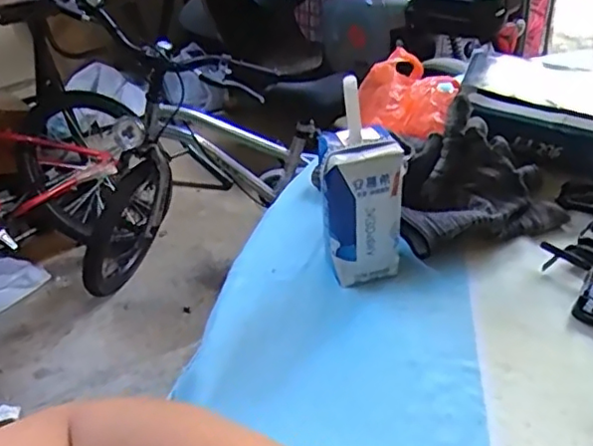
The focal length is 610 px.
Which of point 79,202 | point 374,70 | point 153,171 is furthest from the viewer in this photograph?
point 79,202

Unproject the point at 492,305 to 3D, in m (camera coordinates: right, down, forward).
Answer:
(0.131, 0.055, 0.410)

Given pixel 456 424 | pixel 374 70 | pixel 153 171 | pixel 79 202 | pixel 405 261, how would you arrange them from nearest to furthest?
pixel 456 424 < pixel 405 261 < pixel 374 70 < pixel 153 171 < pixel 79 202

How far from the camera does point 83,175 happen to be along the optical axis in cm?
182.0

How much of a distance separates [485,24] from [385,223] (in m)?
1.60

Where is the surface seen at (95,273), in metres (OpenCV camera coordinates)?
(-0.524, 0.131, 1.588)

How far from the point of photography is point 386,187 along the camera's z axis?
39.0 centimetres

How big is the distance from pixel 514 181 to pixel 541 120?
0.07 m

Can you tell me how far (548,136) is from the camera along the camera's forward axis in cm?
51.7

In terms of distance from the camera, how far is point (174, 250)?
6.519 ft

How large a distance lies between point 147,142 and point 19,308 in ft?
2.21

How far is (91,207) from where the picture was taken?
195.3 centimetres

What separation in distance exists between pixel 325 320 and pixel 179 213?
172.8 centimetres

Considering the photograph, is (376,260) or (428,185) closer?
(376,260)

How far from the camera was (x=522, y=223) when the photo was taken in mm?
469

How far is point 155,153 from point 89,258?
13.22 inches

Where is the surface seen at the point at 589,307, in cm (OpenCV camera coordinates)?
(19.0, 5.5, 39.6)

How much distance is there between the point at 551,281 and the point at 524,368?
89 millimetres

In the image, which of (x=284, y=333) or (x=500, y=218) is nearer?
(x=284, y=333)

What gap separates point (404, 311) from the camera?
1.339 ft

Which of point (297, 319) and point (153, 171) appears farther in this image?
point (153, 171)

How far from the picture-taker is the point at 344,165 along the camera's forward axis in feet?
1.24

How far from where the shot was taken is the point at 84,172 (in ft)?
5.95
